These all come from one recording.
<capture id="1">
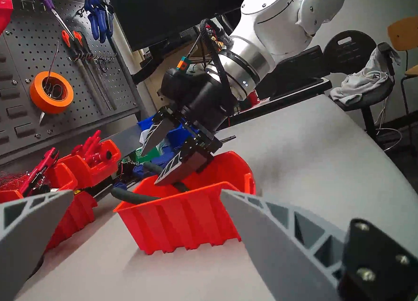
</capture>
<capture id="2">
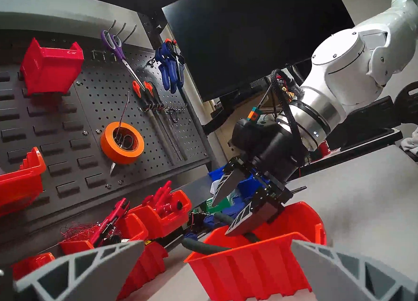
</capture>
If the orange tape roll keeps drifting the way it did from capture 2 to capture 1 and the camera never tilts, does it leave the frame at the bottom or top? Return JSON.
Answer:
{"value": "top"}
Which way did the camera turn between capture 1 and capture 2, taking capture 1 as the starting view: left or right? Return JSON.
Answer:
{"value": "left"}
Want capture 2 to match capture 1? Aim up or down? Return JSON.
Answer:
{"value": "down"}
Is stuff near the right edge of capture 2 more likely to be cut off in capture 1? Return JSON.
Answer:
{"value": "no"}
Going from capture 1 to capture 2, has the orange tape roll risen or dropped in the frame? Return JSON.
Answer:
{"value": "dropped"}
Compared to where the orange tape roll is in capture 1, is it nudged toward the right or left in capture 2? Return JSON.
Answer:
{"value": "right"}
